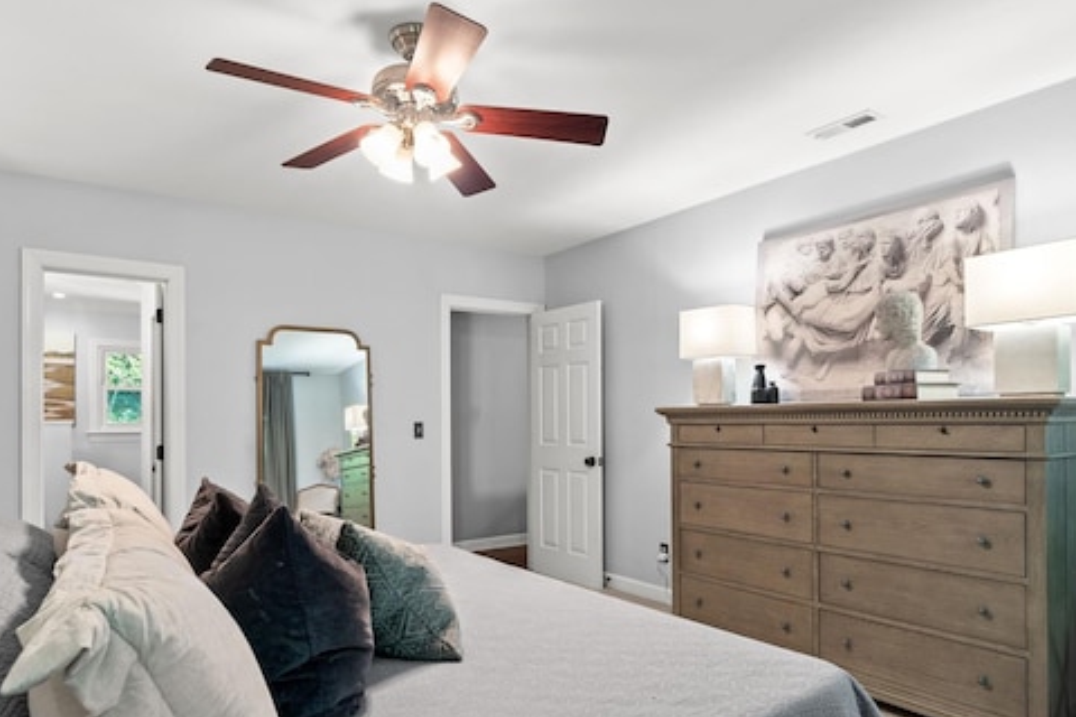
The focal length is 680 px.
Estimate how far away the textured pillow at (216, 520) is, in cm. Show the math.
Edge pixels: (234, 492), (196, 574)
Real span ≈ 22.5 cm
Span in pixels = √((234 − 196)² + (574 − 492)²) = 90 px
Depth = focal length × real span ÷ span in pixels = 680 × 22.5 ÷ 90 = 170.0 cm
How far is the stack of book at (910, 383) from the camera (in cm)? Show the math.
Edge pixels: (863, 387), (958, 386)
Real span ≈ 37.4 cm
Span in pixels = √((958 − 863)² + (387 − 386)²) = 95 px
Depth = focal length × real span ÷ span in pixels = 680 × 37.4 ÷ 95 = 267.7 cm
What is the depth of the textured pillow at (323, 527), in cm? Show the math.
Edge pixels: (297, 516), (342, 529)
Real span ≈ 11.5 cm
Span in pixels = √((342 − 297)² + (529 − 516)²) = 47 px
Depth = focal length × real span ÷ span in pixels = 680 × 11.5 ÷ 47 = 166.4 cm
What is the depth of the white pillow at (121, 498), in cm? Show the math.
Edge pixels: (68, 495), (170, 524)
Real span ≈ 26.0 cm
Span in pixels = √((170 − 68)² + (524 − 495)²) = 106 px
Depth = focal length × real span ÷ span in pixels = 680 × 26.0 ÷ 106 = 166.8 cm
